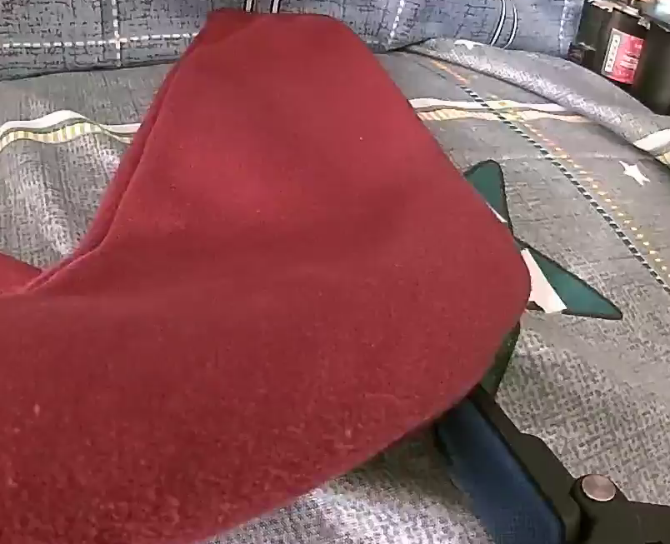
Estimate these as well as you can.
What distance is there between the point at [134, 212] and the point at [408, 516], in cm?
9.3
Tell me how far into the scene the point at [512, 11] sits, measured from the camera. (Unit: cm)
25.4
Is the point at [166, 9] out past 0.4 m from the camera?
no
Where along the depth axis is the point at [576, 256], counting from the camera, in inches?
6.5
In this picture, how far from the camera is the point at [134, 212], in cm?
11.6
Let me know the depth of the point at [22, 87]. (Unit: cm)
18.6
